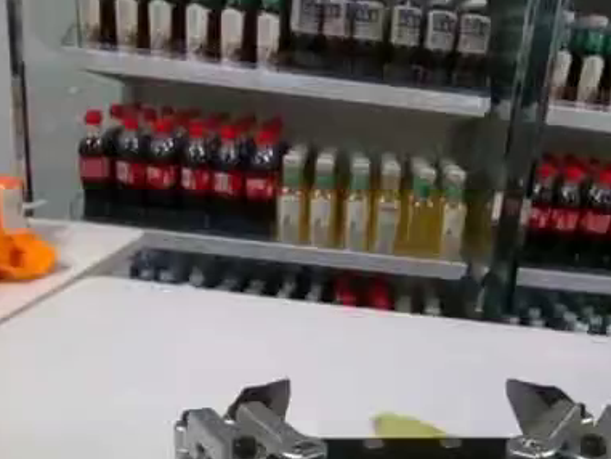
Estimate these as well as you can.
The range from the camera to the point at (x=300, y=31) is 1.13 m.
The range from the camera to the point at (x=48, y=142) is 1.60 m.
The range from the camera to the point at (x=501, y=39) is 1.06 m.
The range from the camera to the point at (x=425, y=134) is 1.41 m.
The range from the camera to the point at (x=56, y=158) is 1.60 m.
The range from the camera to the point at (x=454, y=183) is 1.15 m.
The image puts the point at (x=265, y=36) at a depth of 1.14 m.
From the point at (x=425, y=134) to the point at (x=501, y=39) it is 0.38 m.
